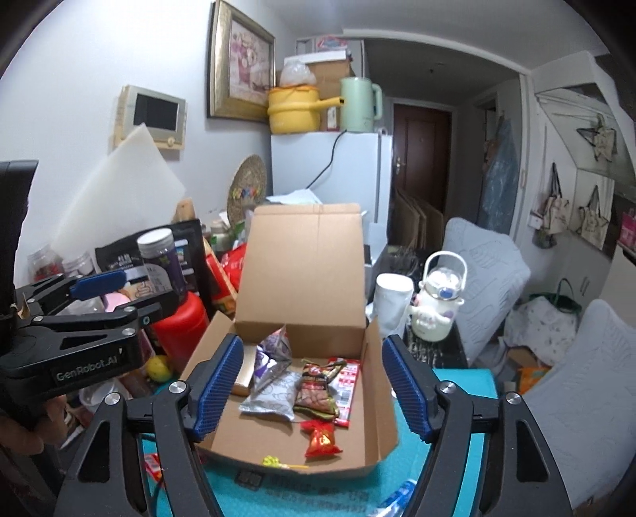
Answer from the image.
Input: I want the one farther from the camera, pixel column 488, row 362 or pixel column 413, row 448. Tell me briefly.
Output: That's pixel column 488, row 362.
Input: How far away from the viewer does pixel column 289, row 176 sit? Tell me briefly.
Output: Pixel column 289, row 176 sits about 99.1 centimetres away.
Input: How far away from the viewer does pixel column 363, row 468 sit? Tell me briefly.
Output: 20.3 centimetres, roughly.
